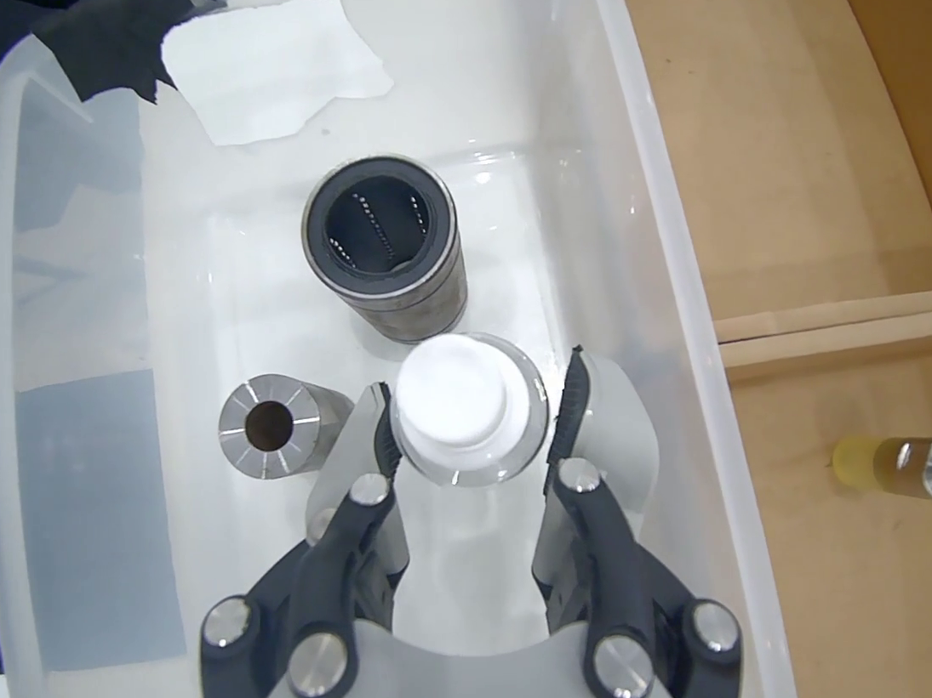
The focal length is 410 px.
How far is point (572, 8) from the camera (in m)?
0.124
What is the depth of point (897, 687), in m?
0.172
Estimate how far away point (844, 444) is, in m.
0.182
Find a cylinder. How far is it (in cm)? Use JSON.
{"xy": [282, 425], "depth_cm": 15.3}
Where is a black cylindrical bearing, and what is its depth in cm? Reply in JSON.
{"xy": [380, 223], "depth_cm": 16.0}
